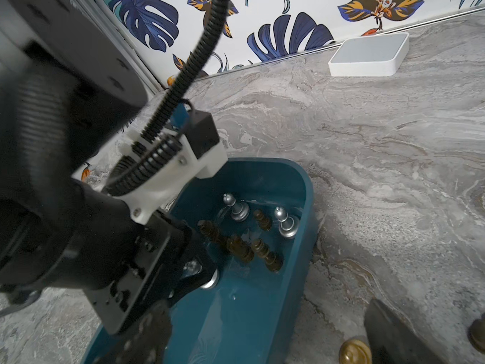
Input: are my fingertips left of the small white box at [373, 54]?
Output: Yes
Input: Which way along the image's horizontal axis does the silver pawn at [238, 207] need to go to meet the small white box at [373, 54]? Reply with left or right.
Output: Right
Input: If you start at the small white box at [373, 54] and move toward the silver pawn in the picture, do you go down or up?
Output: Down
